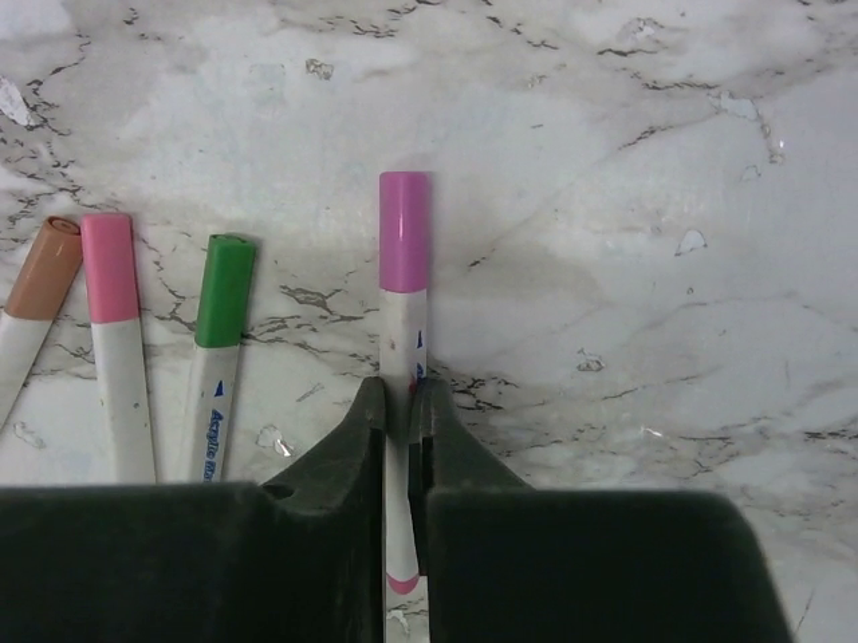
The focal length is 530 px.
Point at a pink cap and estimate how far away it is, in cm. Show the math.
Pixel: (404, 235)
Edges: (404, 172), (404, 292)
Size in pixels = 292 − 172 = 120 px
Actual size ≈ 3.0 cm
Depth = focal length × actual size ÷ size in pixels = 530 × 3.0 ÷ 120 = 13.2 cm
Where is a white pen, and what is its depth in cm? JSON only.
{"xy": [109, 241], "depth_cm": 14.5}
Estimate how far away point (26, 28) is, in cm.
14.3
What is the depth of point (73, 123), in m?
0.147
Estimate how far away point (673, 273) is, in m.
0.138
